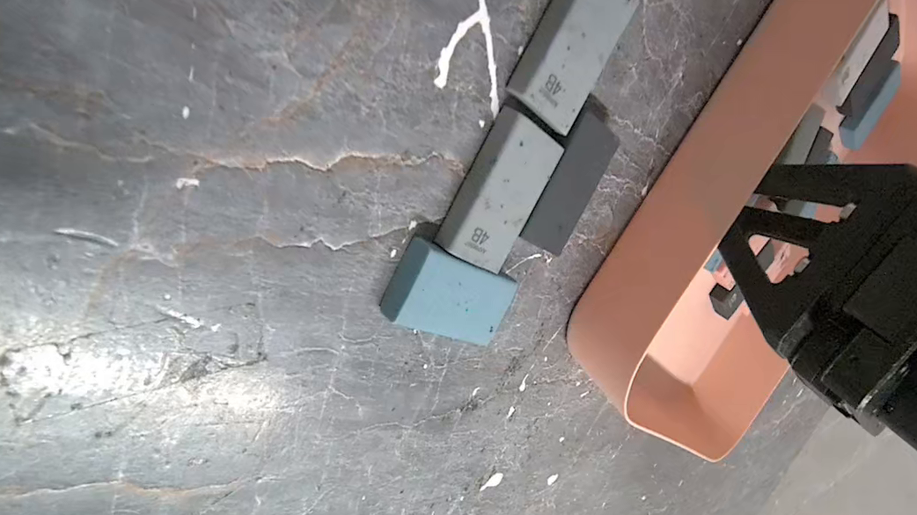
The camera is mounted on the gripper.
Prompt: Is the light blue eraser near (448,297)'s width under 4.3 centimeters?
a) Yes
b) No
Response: a

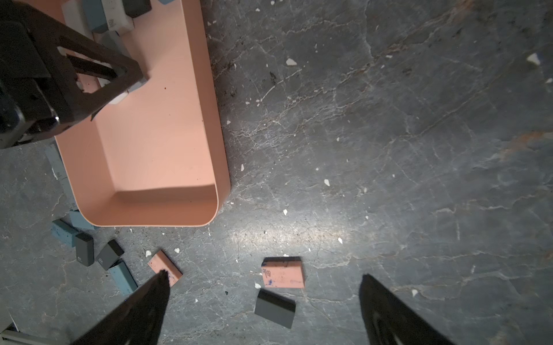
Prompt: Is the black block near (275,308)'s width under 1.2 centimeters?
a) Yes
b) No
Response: b

